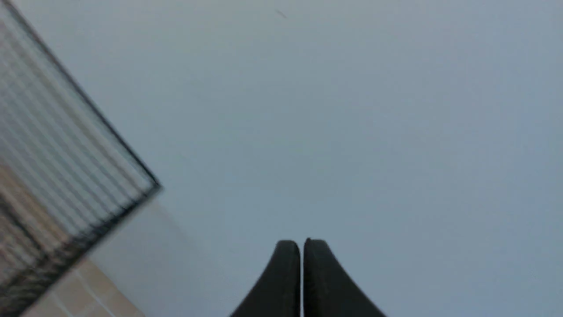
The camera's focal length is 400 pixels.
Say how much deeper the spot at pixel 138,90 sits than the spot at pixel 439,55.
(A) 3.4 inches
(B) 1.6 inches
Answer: A
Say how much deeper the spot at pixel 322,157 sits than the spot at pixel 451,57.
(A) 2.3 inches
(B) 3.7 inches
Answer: A
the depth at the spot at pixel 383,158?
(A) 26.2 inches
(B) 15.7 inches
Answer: B
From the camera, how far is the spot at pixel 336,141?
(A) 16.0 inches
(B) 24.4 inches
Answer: A
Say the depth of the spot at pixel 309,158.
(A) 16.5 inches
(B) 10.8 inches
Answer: A
